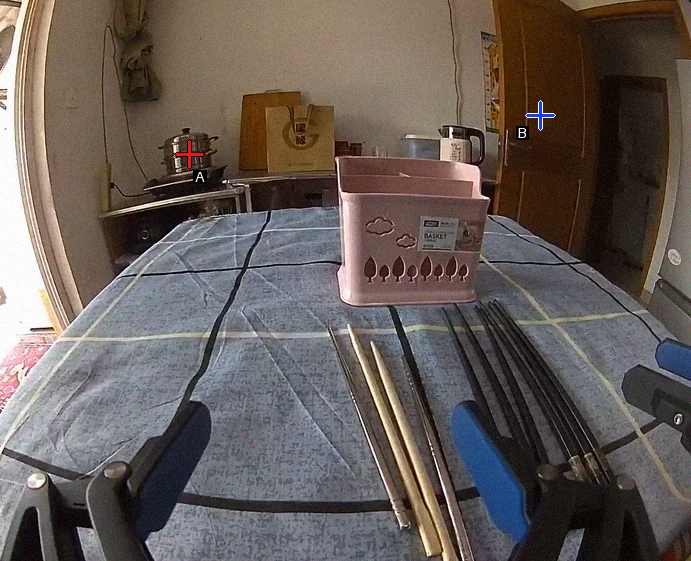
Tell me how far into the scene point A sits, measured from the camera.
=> It's roughly 49.1 in from the lens.
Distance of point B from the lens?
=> The depth is 47.3 in.
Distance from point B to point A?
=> approx 66.1 in
